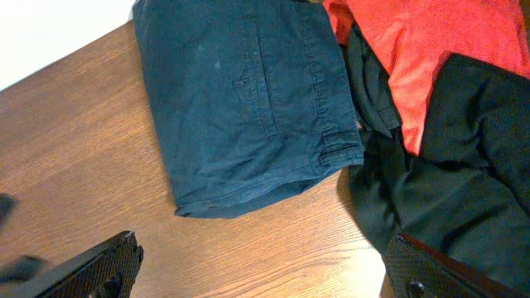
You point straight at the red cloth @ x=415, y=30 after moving 173 mm to the right and 68 mm up.
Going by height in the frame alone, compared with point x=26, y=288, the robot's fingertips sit higher.
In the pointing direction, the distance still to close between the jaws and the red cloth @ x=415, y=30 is 262 mm.
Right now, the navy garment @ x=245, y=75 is 249 mm from the gripper tips.
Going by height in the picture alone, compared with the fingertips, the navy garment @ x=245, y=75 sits higher.
